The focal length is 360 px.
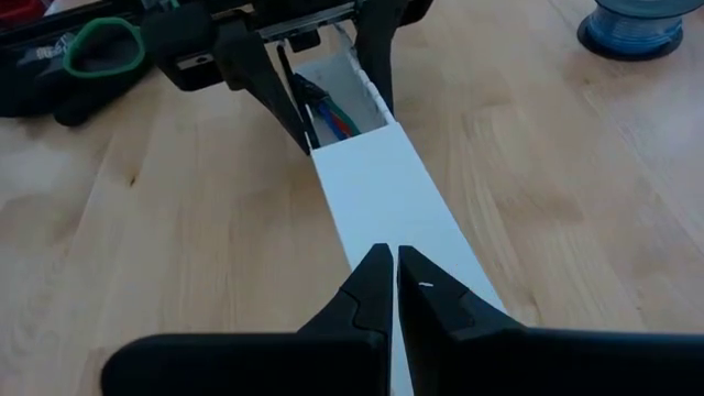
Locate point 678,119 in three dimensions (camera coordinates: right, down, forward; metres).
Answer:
(0.207, -0.052, 0.228)

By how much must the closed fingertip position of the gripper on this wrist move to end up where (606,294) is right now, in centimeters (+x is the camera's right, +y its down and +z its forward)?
(11.7, 2.9, 7.1)

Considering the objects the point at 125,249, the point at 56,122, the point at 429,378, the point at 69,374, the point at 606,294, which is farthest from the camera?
the point at 56,122

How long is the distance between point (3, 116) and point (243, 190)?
0.308 meters

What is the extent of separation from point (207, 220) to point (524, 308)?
0.697 ft

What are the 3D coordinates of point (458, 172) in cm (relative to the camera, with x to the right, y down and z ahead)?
(6.9, -1.9, 24.0)

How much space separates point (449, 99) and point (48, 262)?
1.077 ft

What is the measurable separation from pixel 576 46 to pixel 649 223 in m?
0.162

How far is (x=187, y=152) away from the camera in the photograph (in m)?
0.305

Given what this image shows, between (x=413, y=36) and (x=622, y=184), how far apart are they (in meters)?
0.216

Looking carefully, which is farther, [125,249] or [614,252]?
[125,249]

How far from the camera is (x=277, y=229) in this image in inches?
9.57

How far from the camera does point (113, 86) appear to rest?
1.180 ft

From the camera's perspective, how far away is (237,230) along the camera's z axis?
0.250 meters

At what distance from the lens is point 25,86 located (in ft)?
1.168

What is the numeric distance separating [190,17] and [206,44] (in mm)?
20

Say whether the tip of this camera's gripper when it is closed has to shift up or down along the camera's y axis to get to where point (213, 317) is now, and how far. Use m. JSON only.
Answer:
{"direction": "down", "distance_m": 0.053}

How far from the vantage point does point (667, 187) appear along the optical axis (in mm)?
204

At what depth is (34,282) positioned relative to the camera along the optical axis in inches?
10.16

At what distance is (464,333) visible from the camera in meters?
0.056

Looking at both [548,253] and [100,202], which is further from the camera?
[100,202]

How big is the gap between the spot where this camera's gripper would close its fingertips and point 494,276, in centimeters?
11.2

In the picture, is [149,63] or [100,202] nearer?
[100,202]

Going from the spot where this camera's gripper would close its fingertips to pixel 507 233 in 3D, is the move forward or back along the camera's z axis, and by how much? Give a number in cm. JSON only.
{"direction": "forward", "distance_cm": 10.0}

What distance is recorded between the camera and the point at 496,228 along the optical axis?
0.212 m

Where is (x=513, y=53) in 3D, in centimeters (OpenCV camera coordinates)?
(13.0, -12.1, 29.4)

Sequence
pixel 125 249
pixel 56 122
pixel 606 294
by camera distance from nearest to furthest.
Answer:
1. pixel 606 294
2. pixel 125 249
3. pixel 56 122
